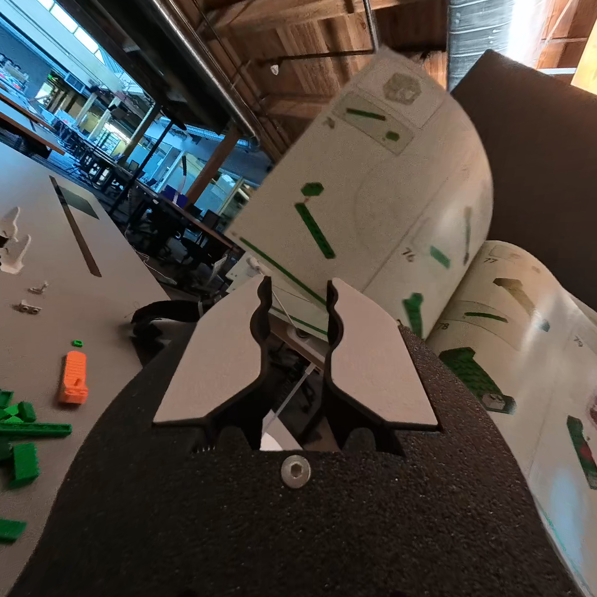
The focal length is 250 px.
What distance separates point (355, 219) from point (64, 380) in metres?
0.280

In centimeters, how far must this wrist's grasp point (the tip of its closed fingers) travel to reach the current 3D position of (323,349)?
7.2

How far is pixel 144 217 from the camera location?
173.96 inches

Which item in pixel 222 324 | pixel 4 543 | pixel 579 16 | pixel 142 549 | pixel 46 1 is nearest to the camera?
pixel 142 549

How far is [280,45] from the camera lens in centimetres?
341.9

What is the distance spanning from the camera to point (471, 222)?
200 mm

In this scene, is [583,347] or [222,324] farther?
[583,347]

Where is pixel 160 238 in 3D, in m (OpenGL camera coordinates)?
(-2.067, 0.900, -3.745)

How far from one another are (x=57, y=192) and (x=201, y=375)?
1189 mm

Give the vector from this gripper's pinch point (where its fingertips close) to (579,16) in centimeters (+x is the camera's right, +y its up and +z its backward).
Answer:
(184.9, 185.0, -150.8)

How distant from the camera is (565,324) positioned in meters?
0.199

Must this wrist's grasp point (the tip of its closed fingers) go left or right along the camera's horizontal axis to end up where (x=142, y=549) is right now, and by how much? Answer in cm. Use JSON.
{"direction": "left", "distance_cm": 2.5}

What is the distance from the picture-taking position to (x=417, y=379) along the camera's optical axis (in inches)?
2.87

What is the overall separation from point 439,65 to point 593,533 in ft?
11.566

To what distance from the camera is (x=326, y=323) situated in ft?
0.611

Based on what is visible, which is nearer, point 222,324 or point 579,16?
point 222,324

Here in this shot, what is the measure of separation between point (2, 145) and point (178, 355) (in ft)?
4.896

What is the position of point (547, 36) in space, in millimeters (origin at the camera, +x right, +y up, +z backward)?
(1441, 1516, -1451)

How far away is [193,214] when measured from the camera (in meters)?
4.256

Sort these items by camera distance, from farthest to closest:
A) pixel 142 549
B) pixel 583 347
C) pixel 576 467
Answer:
pixel 583 347, pixel 576 467, pixel 142 549

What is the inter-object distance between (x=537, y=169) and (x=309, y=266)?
0.288m

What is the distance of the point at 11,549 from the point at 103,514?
162 mm

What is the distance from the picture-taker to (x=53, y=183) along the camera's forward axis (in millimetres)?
936

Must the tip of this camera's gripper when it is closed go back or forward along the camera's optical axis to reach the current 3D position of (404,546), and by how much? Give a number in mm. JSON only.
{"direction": "back", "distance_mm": 103}

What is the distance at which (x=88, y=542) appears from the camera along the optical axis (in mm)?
41

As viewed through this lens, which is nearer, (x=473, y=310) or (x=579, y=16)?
(x=473, y=310)

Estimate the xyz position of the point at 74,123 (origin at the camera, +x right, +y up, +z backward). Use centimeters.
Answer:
(-443.9, 347.2, -496.3)
